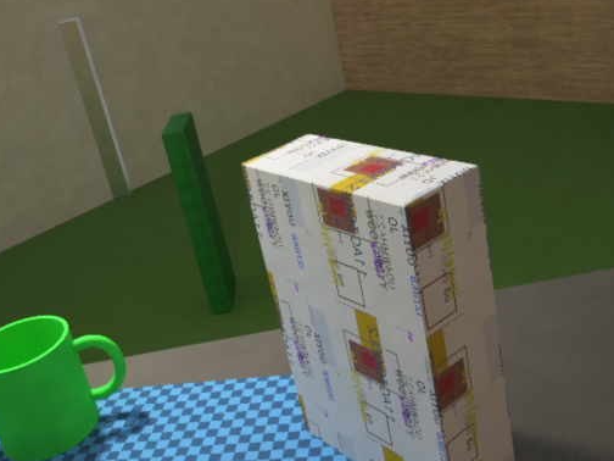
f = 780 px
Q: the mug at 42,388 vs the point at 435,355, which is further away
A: the mug at 42,388
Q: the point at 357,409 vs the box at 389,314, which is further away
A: the point at 357,409
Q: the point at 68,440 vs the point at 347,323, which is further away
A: the point at 68,440
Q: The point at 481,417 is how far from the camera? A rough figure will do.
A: about 490 mm
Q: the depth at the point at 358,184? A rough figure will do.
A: about 446 mm
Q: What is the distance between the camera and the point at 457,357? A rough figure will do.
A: about 462 mm
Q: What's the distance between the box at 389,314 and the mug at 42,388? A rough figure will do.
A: about 321 mm
